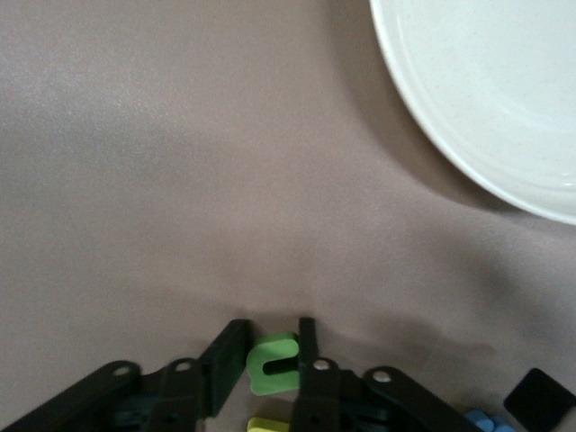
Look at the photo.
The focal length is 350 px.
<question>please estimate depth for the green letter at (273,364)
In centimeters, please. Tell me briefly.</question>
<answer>Approximately 15.4 cm.</answer>
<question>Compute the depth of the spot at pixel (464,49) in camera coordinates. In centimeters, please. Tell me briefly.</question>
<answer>Roughly 14.5 cm from the viewpoint.</answer>
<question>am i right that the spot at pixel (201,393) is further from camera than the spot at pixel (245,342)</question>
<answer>Nope</answer>
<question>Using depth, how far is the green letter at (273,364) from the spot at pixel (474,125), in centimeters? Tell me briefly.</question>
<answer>About 13.5 cm.</answer>
